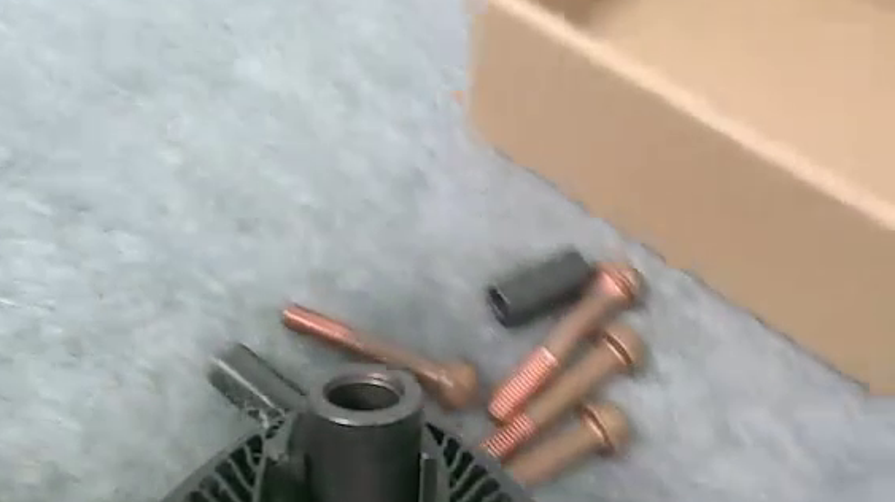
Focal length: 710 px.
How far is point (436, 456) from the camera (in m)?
0.121
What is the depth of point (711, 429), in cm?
24.2
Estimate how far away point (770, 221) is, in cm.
21.7
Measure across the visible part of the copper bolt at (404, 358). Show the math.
Real size ≈ 7.2 cm
Endpoints: (298, 305), (474, 393)
Size in the image = √((474 - 298)² + (393 - 305)²) = 197 px
